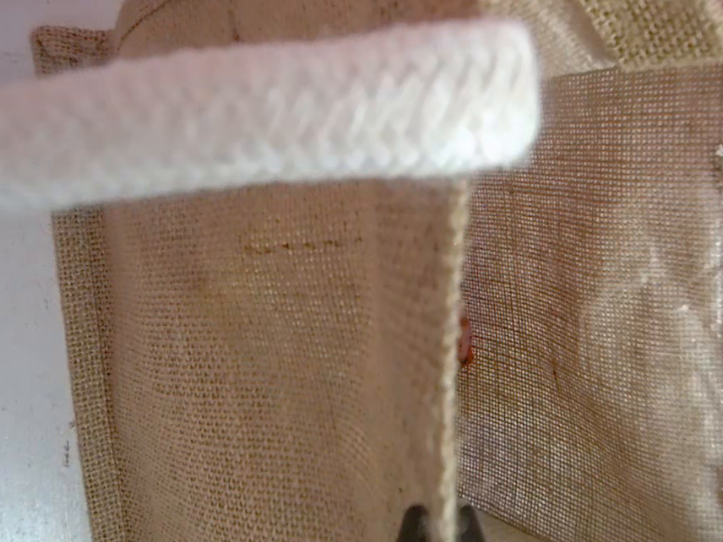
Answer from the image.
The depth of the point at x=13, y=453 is 24.7 cm.
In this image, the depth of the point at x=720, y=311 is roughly 21.2 cm.
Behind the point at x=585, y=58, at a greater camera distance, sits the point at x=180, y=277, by 5.0 cm.
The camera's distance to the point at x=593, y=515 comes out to 25.8 cm.
